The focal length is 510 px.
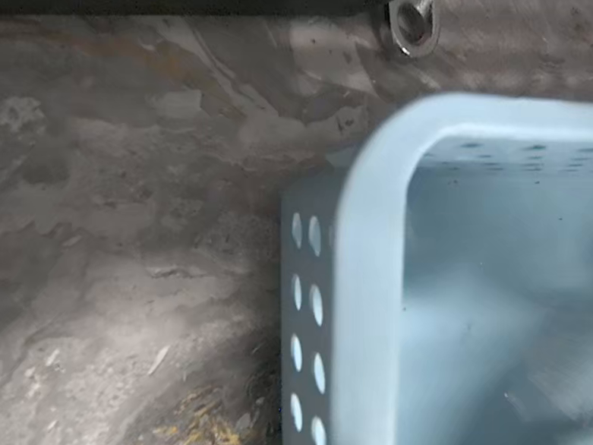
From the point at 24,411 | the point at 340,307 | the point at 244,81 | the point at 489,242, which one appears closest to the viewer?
the point at 340,307

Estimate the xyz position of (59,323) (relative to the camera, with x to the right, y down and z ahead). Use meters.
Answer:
(-0.058, 0.024, 0.134)

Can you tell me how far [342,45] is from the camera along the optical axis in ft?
0.555

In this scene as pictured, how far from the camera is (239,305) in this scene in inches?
6.03

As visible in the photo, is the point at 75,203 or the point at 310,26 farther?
the point at 310,26

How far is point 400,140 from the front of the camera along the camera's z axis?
83 millimetres

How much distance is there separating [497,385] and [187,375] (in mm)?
114

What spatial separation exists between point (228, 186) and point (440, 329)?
0.284ft

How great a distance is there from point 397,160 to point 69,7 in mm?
87

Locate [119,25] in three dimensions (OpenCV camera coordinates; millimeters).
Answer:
(-45, -48, 140)

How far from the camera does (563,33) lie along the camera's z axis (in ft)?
0.718

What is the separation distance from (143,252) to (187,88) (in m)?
0.044

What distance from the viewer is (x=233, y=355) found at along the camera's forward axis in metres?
0.152

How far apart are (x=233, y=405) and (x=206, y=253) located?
0.043 metres

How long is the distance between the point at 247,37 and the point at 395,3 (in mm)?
53

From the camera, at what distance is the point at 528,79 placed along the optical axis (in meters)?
0.209

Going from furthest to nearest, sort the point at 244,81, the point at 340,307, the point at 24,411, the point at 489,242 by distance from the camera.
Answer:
the point at 489,242
the point at 244,81
the point at 24,411
the point at 340,307

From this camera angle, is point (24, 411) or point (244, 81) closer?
point (24, 411)

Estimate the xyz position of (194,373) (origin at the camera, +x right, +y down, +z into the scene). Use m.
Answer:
(-0.028, 0.040, 0.147)

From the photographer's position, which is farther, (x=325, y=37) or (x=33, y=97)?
(x=325, y=37)

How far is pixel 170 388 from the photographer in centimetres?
14.4

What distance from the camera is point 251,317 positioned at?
0.508 ft

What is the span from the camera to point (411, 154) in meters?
0.083
